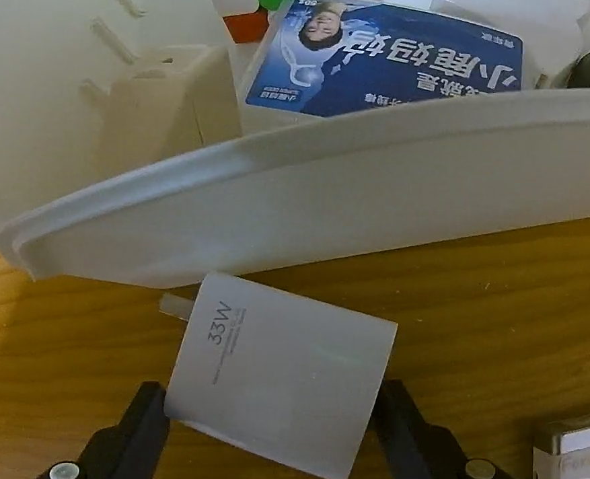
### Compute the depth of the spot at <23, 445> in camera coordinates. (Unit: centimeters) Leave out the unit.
13.7

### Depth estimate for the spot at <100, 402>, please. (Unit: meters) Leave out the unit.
0.137

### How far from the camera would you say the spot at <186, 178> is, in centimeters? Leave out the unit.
5.6

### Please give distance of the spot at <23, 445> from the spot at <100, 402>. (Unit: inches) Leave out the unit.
2.1

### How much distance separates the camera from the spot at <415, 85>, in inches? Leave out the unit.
4.4

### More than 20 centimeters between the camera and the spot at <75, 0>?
no

